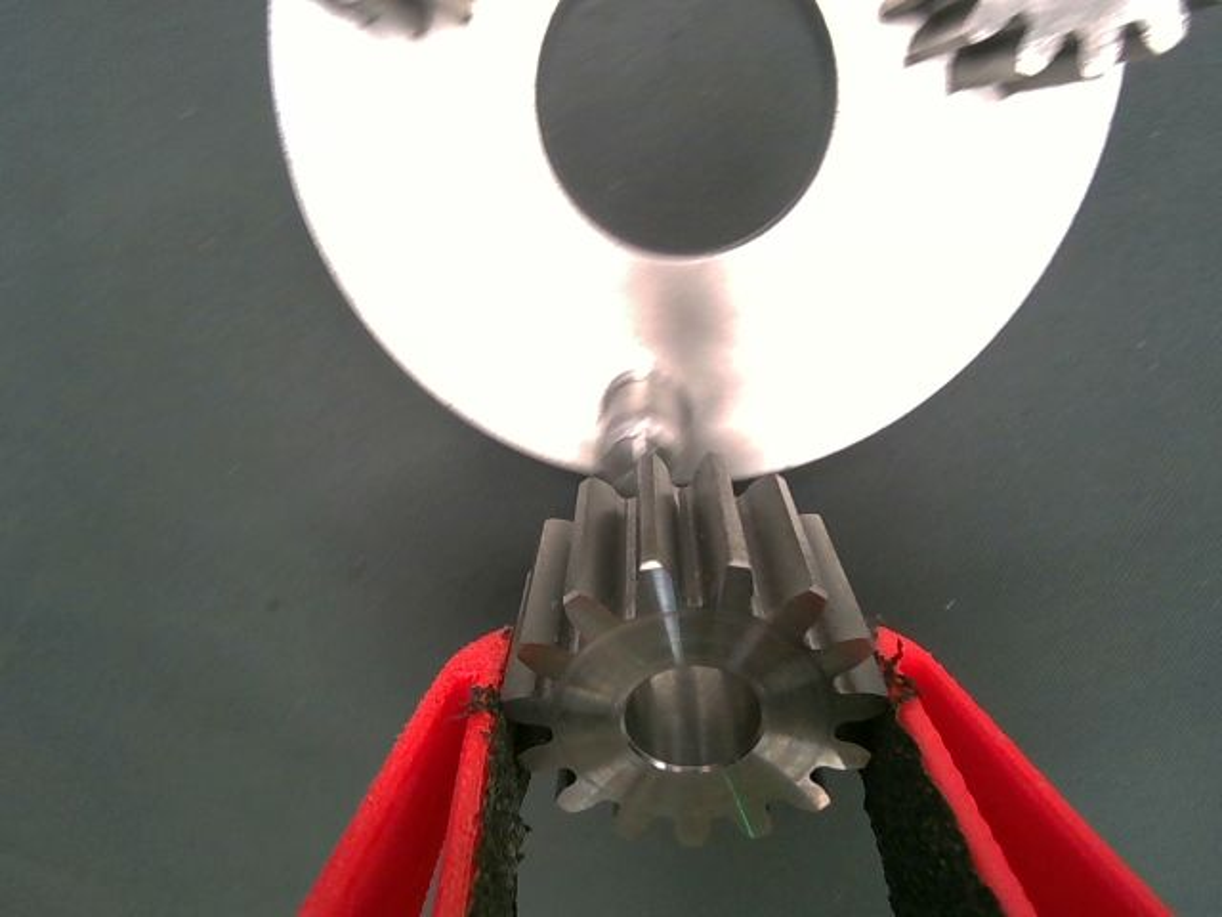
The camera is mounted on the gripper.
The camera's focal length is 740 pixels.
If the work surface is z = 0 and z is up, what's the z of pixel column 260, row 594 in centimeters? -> 0 cm.
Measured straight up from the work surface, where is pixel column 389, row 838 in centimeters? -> 10 cm.
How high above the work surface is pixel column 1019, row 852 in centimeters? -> 10 cm.
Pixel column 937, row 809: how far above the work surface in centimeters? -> 9 cm.
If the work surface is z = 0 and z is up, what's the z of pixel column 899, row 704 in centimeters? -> 8 cm.
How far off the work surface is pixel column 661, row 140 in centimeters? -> 0 cm.
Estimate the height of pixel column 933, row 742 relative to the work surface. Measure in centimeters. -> 9 cm.
